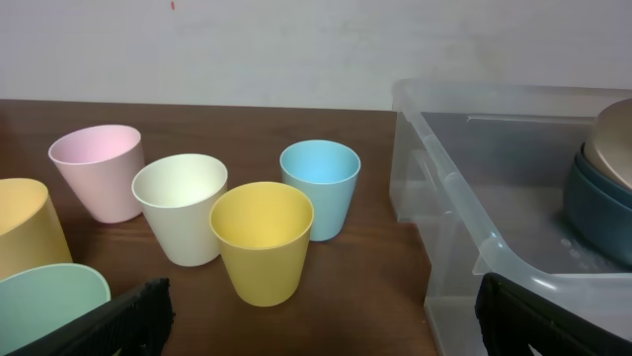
To avoid the container @ [490, 137], the gripper should sidestep left.
To bring the blue bowl @ [599, 217] to the horizontal middle of the image, push it to the left.
Which way the yellow cup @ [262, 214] moves to reach the blue bowl @ [599, 217], left or right in the image: right.
Looking at the image, the container @ [490, 137] is positioned relative to the yellow cup in this vertical direction: up.
Looking at the image, the container @ [490, 137] is positioned relative to the blue bowl @ [599, 217] in this vertical direction: up.
